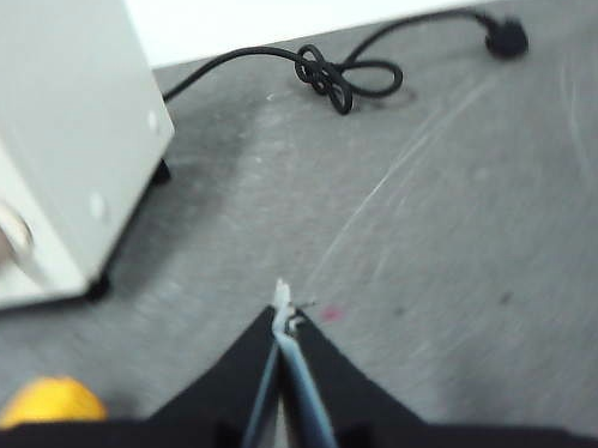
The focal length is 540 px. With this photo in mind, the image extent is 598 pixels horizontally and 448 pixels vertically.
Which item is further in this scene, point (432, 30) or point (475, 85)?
point (432, 30)

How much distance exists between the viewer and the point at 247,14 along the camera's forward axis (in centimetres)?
70.7

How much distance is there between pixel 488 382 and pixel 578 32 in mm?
412

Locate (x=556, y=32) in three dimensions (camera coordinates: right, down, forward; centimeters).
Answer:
(24.7, -18.4, 52.5)

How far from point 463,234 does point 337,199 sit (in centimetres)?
9.6

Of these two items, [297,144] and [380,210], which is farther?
[297,144]

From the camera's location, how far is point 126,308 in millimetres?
343

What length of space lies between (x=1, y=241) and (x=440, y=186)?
0.888ft

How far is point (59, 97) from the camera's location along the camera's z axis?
314 millimetres

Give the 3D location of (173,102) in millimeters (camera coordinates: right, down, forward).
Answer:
(-147, -142, 624)

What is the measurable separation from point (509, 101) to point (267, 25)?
0.39 metres

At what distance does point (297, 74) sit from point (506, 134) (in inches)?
10.66

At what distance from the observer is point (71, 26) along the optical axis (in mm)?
336

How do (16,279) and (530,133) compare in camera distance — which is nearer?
(16,279)

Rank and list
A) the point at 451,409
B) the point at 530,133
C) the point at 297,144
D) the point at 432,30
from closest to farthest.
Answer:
the point at 451,409 < the point at 530,133 < the point at 297,144 < the point at 432,30

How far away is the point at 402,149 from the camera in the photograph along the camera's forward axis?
420 mm

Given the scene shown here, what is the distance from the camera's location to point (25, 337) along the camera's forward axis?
34.4 cm

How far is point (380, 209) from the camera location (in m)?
0.36

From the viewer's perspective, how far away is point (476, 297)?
28.1 cm

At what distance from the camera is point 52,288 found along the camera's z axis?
1.052 feet

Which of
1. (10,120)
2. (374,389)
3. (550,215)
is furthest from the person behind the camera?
(550,215)

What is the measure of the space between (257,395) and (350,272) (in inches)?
9.27

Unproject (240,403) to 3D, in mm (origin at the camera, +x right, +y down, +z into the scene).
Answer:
(-9, 28, 84)
